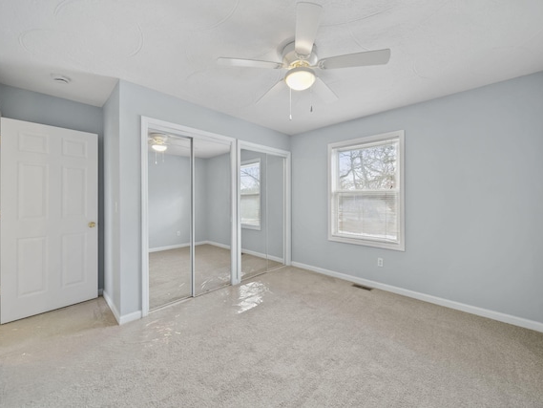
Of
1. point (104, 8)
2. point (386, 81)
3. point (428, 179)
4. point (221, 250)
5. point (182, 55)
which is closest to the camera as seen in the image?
point (104, 8)

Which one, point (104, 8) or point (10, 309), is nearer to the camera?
point (104, 8)

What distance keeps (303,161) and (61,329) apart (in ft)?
12.7

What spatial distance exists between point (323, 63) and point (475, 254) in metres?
2.61

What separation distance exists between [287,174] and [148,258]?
2.74 metres

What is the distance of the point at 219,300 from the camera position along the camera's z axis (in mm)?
3156

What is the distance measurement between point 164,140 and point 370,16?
7.98 ft

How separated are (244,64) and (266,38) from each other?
0.28 meters

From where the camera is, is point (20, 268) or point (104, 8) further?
point (20, 268)

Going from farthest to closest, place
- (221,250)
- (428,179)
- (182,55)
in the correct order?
(221,250) → (428,179) → (182,55)

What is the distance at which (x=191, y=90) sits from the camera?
282 centimetres

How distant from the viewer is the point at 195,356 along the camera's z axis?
6.72 ft

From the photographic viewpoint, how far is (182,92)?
288 centimetres

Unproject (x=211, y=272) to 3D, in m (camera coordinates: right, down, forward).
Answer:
(-0.85, 0.98, 3.59)

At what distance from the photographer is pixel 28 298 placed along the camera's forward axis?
2.77 m

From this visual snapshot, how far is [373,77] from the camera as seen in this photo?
8.11 ft

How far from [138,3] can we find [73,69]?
132 centimetres

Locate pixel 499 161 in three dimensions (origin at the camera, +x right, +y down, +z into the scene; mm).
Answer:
(2395, -449, 2536)

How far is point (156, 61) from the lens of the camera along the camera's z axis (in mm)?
2264

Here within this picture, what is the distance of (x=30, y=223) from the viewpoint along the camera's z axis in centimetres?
278

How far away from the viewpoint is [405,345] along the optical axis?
7.06 ft

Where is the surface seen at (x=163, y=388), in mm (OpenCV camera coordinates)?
(-730, 1255, 1720)

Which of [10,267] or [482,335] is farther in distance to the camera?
[10,267]
